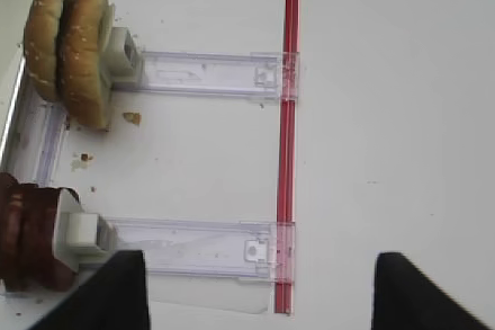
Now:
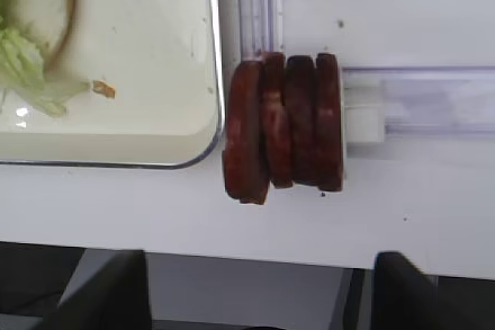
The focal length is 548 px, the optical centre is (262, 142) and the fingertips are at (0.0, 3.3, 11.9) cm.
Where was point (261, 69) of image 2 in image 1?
[15, 184]
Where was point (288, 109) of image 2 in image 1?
[25, 206]
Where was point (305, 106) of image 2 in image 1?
[38, 205]
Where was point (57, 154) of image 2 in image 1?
out of view
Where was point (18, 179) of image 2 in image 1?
out of view
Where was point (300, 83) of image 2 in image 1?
[40, 192]
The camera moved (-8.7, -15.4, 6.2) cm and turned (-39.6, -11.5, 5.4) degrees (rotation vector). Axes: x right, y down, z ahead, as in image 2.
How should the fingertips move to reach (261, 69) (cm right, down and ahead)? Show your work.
Match in image 1: (15, 184)
Lens distortion: small
Without the rotation = (15, 184) rotated by (39.6, 11.5, -5.4) degrees = (93, -208)
Parallax in y = -208 - 69 = -277 px
Pixels from centre = -208 - 142 = -350 px
Depth = (focal length × move down - pixels from centre × move ahead) / parallax = (548 × (-15.4) - (-350) × 6.2) / (-277) = (-8439.2 - (-2170)) / (-277) = -6269.2 / (-277) = 22.6 cm
Right of the camera = (x - centre x) × depth / focal length = (261 - 262) × 22.6 / 548 = 0.0 cm
Down from the camera = (y - centre y) × depth / focal length = (69 - 142) × 22.6 / 548 = -3.0 cm
Offset = (right, down, depth) - fingertips = (0.0, -3.0, 22.6) - (0.0, 3.3, 11.9) = (0.0, -6.3, 10.7) cm
Would the fingertips close on that exact spot? no
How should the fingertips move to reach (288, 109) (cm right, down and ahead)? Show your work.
Match in image 1: (25, 206)
Lens distortion: small
Without the rotation = (25, 206) rotated by (39.6, 11.5, -5.4) degrees = (111, -182)
Parallax in y = -182 - 109 = -291 px
Pixels from centre = -182 - 142 = -324 px
Depth = (focal length × move down - pixels from centre × move ahead) / parallax = (548 × (-15.4) - (-324) × 6.2) / (-291) = (-8439.2 - (-2008.8)) / (-291) = -6430.4 / (-291) = 22.1 cm
Right of the camera = (x - centre x) × depth / focal length = (288 - 262) × 22.1 / 548 = 1.0 cm
Down from the camera = (y - centre y) × depth / focal length = (109 - 142) × 22.1 / 548 = -1.3 cm
Offset = (right, down, depth) - fingertips = (1.0, -1.3, 22.1) - (0.0, 3.3, 11.9) = (1.0, -4.6, 10.2) cm
Would the fingertips close on that exact spot? no
